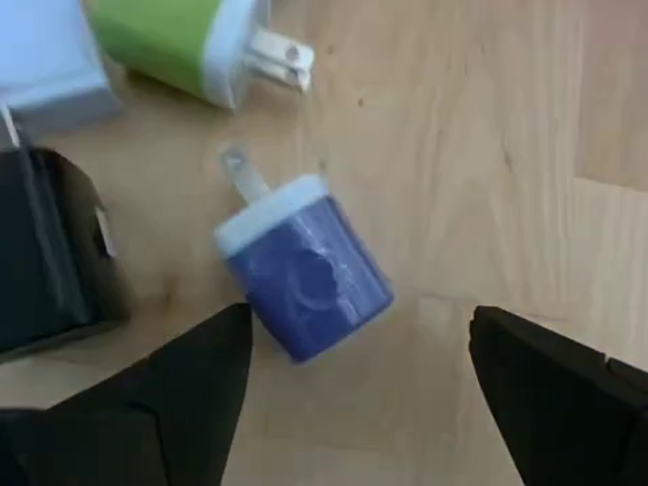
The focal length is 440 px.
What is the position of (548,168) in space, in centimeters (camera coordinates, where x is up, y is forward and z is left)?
(2.4, 14.0, -7.1)

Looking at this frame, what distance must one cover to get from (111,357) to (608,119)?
0.552 feet

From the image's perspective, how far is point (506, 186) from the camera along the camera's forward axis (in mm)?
136

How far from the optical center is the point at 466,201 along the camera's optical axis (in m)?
0.133

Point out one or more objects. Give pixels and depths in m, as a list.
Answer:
- green charger [186, 45]: 0.101 m
- blue charger [304, 282]: 0.092 m
- white charger [11, 56]: 0.102 m
- black charger [2, 257]: 0.082 m

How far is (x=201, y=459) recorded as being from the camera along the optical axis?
0.074 metres

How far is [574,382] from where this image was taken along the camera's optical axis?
0.068 meters

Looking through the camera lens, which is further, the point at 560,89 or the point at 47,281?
the point at 560,89

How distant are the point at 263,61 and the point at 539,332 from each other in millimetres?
89

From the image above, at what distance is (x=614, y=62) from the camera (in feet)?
0.497

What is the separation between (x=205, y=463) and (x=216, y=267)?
0.053 metres

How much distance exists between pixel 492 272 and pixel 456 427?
4.5 cm

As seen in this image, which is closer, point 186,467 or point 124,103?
point 186,467

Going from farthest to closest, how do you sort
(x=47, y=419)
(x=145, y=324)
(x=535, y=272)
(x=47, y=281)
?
(x=535, y=272)
(x=145, y=324)
(x=47, y=281)
(x=47, y=419)

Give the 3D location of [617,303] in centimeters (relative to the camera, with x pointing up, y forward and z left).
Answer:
(-1.8, 13.5, -9.0)

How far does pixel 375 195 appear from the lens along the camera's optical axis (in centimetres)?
12.9

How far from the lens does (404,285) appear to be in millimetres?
125

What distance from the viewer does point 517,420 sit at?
8.4cm
